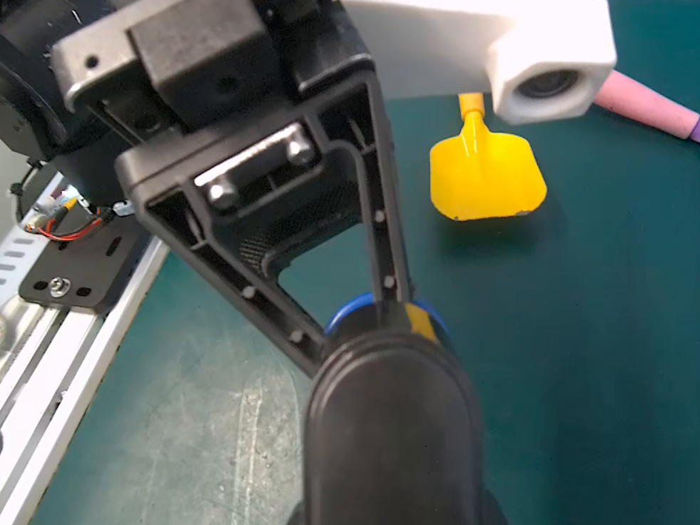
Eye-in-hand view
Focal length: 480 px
Query: depth of the spot at pixel (108, 400) relative to the spot at pixel (508, 409), how much more
Roughly is fine.
Result: 5 centimeters
Query: depth of the spot at pixel (588, 80) relative to the spot at pixel (265, 25), how much more
Roughly is fine.
Result: 3 centimeters
Query: depth of the spot at pixel (646, 121) relative to the spot at pixel (201, 478), how much more
A. 3 centimeters B. 6 centimeters
Result: B
Query: For this image, determine the depth of the spot at pixel (667, 421).
A. 37 centimeters B. 23 centimeters C. 14 centimeters
Result: B
Query: How far does the spot at pixel (508, 409) sit from the spot at pixel (646, 121)?
A. 36 centimeters B. 60 centimeters C. 22 centimeters
Result: C
